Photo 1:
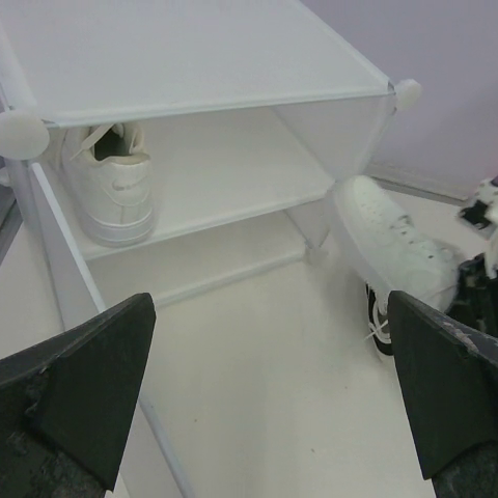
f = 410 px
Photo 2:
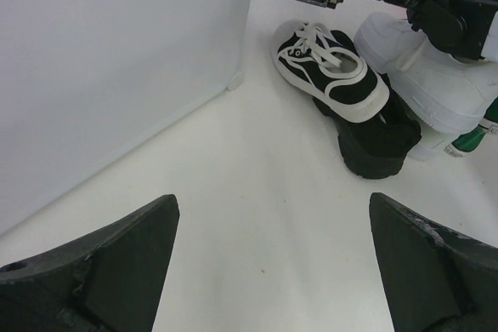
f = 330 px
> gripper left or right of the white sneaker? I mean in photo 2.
Left
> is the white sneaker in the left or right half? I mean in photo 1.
Left
